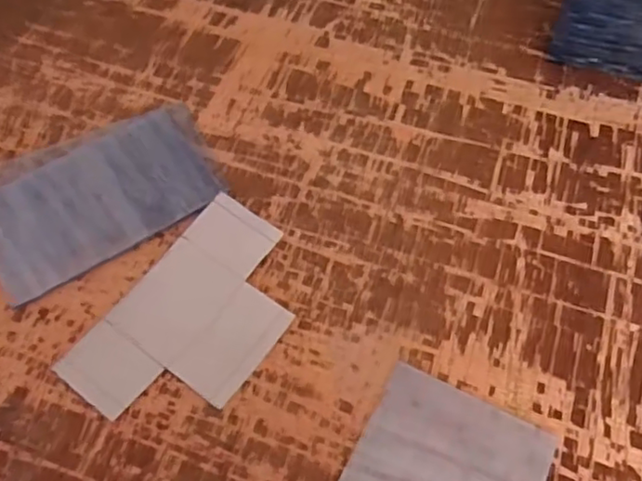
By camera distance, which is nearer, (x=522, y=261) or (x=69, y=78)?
(x=522, y=261)

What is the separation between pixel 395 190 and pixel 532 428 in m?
0.198

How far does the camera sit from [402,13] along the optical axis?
61.8cm

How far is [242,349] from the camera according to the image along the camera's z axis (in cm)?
41.5

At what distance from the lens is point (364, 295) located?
17.42 inches

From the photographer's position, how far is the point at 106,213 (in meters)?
0.469

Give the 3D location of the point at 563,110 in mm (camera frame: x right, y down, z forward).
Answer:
(206, -111, 549)

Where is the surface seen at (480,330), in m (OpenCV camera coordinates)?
(0.107, 0.060, 0.430)

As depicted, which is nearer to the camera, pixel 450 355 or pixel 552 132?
pixel 450 355

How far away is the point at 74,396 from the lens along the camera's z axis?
398 mm

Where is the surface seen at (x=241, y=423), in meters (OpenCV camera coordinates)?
(-0.050, 0.114, 0.391)

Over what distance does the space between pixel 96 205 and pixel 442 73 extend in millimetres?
320

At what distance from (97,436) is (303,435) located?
0.127 meters

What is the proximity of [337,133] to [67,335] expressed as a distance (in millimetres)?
263

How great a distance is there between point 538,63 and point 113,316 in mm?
425

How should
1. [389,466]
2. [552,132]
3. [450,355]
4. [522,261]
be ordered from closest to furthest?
1. [389,466]
2. [450,355]
3. [522,261]
4. [552,132]

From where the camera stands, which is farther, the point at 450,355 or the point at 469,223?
the point at 469,223

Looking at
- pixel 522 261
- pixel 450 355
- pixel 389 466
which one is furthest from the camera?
pixel 522 261

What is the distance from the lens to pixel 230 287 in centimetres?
43.7

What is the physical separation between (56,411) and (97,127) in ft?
0.809

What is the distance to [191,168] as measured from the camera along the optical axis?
490mm

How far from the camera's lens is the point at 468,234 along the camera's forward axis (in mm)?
473

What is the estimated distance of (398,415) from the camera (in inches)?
15.60
